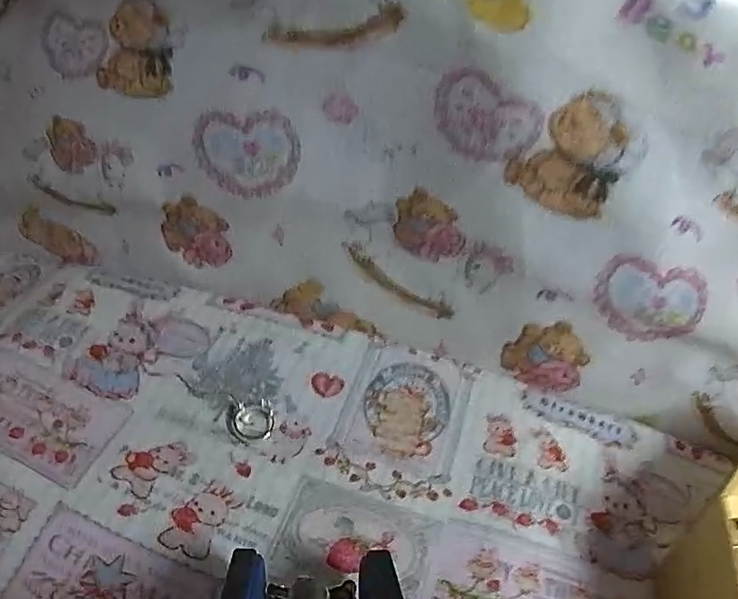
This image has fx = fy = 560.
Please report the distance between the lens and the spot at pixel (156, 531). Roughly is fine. approx. 0.13 m
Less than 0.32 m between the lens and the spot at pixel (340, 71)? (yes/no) yes
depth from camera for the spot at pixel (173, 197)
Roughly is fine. approx. 0.19 m
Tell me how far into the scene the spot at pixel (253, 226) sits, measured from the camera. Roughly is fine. approx. 0.19 m
